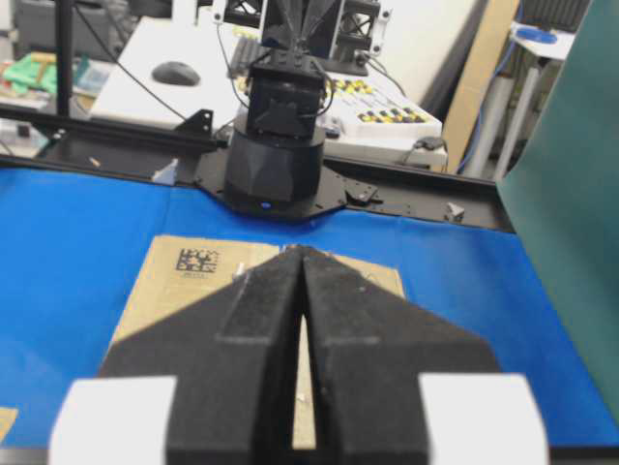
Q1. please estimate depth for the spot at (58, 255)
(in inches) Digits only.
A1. 25.3

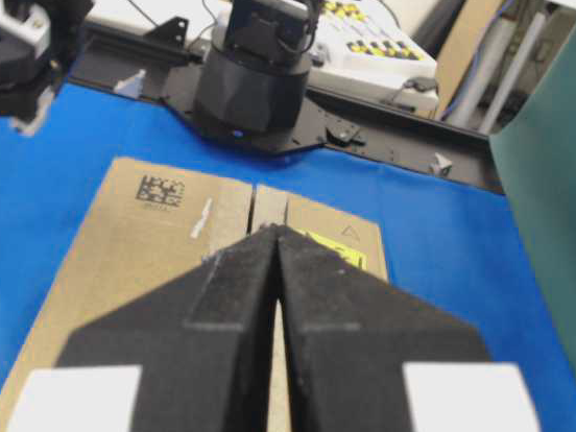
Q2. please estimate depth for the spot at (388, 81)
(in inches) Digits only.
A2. 47.2

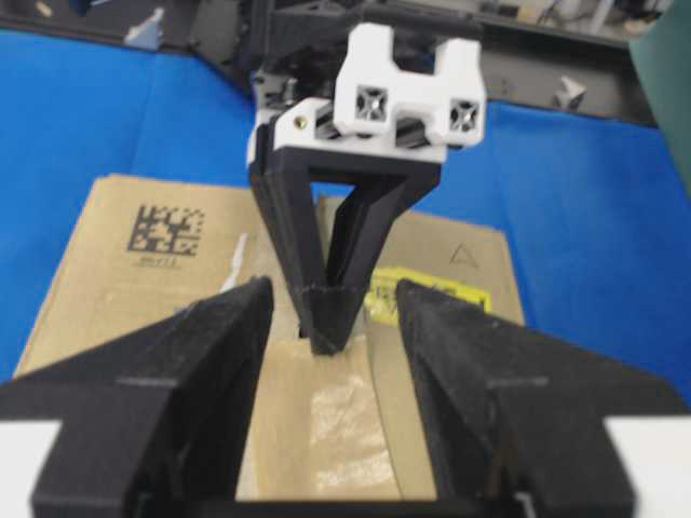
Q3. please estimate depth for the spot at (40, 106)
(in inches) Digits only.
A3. 20.9

